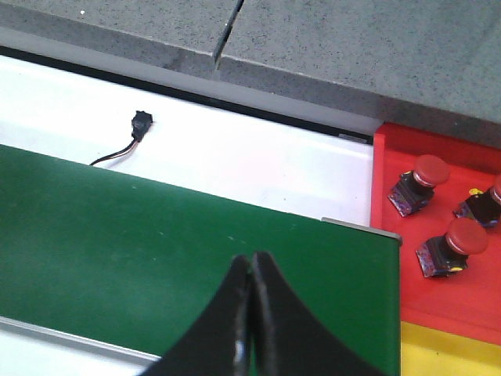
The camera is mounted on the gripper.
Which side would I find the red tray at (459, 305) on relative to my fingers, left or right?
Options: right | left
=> right
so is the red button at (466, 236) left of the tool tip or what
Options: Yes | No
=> No
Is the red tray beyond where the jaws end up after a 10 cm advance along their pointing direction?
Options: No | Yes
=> Yes
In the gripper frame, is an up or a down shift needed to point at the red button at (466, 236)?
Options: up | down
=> down
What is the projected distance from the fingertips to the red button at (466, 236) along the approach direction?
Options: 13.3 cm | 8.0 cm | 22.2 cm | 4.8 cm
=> 22.2 cm
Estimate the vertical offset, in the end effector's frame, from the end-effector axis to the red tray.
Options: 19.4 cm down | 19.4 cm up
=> 19.4 cm down
